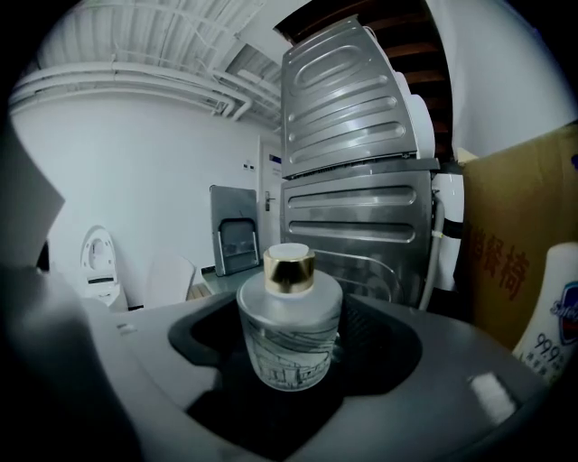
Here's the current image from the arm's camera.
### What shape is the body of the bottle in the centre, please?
Roughly cylindrical with rounded shoulders

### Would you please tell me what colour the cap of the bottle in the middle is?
The cap is a shiny gold colour.

### For this image, determine the depth of the spot at (x=378, y=122).
277 millimetres

### I'd like the distance from the camera to the grey ribbed metal appliance at (x=357, y=172).
340 millimetres

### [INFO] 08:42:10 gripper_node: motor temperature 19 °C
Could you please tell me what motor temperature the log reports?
The log reports a motor temperature of 19 °C.

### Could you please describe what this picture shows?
A wide-angle view of a room with a bottle standing in front of the camera, large ribbed metal panels behind it, a cardboard box to the right and pipes along the ceiling.

### Is the spot at (x=262, y=170) more remote from the camera than the spot at (x=383, y=163)? (Y/N)
Y

